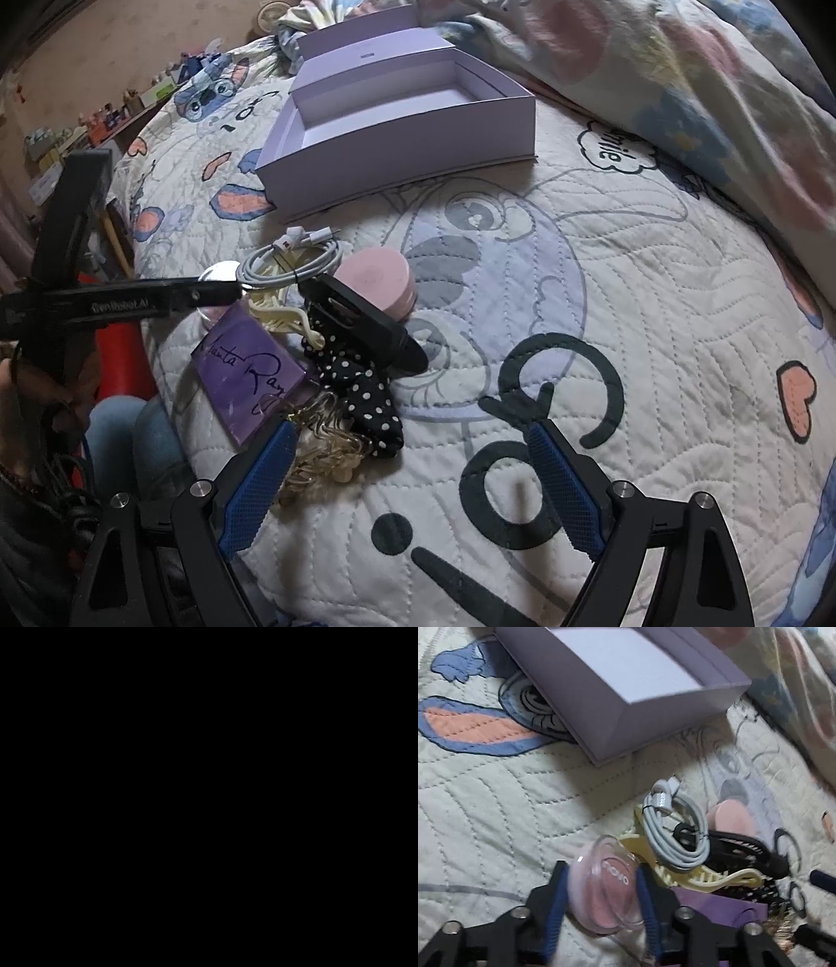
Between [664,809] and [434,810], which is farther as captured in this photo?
[664,809]

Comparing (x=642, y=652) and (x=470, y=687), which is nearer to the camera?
(x=470, y=687)

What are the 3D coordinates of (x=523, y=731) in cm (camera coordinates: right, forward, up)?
(-7.4, 15.4, 4.9)

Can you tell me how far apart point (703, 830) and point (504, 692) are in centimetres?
18.7

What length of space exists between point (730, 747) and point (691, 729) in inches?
2.49

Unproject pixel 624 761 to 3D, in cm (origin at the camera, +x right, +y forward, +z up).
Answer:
(-0.2, 17.6, 2.7)

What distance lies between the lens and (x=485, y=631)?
0.18 meters

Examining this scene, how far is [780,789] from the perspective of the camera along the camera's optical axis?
0.28m

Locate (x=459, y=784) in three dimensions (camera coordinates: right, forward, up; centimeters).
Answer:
(-9.8, 11.2, 0.9)

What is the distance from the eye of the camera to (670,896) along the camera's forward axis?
0.290 feet

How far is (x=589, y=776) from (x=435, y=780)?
0.10 meters

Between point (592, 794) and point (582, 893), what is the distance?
0.07 m

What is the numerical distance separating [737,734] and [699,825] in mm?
186

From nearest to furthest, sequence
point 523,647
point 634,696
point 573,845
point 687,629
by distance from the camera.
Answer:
point 573,845 < point 523,647 < point 634,696 < point 687,629

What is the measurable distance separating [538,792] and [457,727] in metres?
0.08

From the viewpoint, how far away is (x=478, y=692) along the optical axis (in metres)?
0.15

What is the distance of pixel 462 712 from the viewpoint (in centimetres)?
13.5

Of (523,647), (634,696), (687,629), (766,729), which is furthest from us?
(766,729)

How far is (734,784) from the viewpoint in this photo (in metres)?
0.23

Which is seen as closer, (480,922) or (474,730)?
(480,922)

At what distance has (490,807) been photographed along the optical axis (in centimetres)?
11.6

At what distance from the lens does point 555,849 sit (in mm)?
124

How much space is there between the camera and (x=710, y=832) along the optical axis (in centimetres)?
16.2
